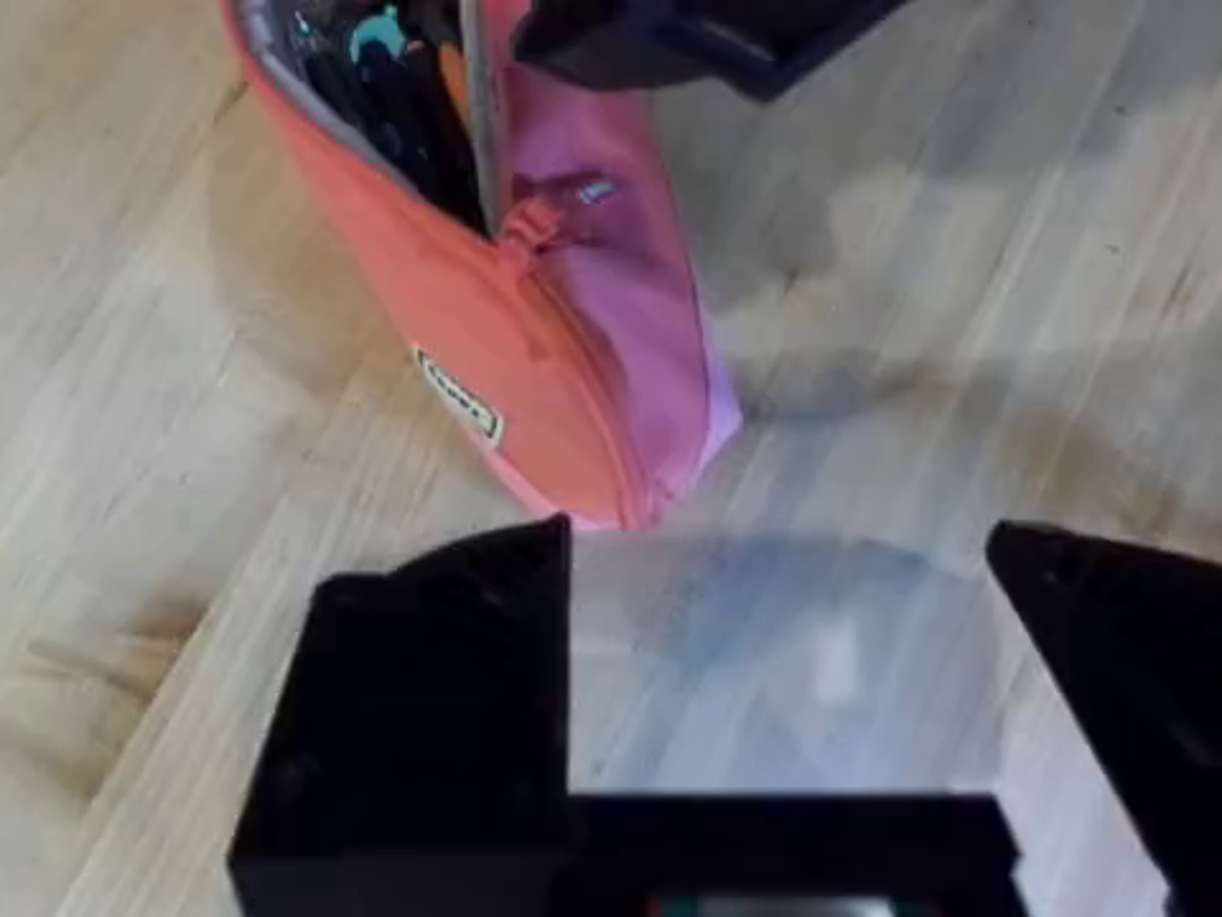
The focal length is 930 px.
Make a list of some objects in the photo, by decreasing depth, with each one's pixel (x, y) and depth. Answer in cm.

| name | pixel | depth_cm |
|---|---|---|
| black pen | [324, 64] | 29.4 |
| black pen | [451, 149] | 29.3 |
| pink pencil case | [568, 340] | 23.6 |

